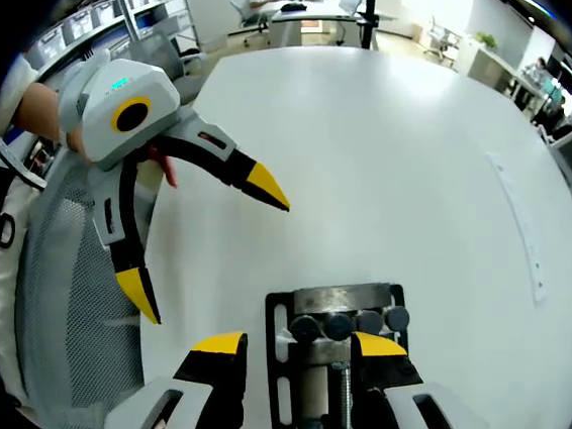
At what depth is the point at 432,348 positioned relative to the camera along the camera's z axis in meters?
0.15

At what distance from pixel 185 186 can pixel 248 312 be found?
18.9cm

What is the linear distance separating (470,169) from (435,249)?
0.19 metres

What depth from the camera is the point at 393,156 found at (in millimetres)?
271

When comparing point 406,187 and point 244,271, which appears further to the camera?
point 406,187

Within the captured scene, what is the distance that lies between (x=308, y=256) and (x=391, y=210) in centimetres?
11.5

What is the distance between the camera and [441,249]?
0.672 ft

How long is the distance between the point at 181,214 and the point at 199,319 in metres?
0.13

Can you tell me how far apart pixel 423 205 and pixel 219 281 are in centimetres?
26.0

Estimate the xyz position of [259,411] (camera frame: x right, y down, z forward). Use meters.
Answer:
(-0.029, 0.193, 0.143)

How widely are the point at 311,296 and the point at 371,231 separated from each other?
0.359 feet

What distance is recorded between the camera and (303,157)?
0.28 metres

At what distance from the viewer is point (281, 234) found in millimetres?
230

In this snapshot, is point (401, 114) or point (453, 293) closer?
point (453, 293)

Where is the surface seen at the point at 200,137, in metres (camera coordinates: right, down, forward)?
(-0.072, -0.066, 0.163)

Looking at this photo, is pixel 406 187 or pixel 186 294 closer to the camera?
pixel 186 294

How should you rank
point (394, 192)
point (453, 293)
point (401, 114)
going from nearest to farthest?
1. point (453, 293)
2. point (394, 192)
3. point (401, 114)

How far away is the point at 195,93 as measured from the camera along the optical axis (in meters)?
1.10

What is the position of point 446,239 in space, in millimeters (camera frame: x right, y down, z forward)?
(197, 26, 209)

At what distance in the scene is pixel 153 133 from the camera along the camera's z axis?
0.438 feet

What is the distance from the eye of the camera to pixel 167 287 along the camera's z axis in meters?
0.21

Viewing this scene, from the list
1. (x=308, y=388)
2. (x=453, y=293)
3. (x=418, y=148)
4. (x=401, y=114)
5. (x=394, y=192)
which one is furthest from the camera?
(x=401, y=114)

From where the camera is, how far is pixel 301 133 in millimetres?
301
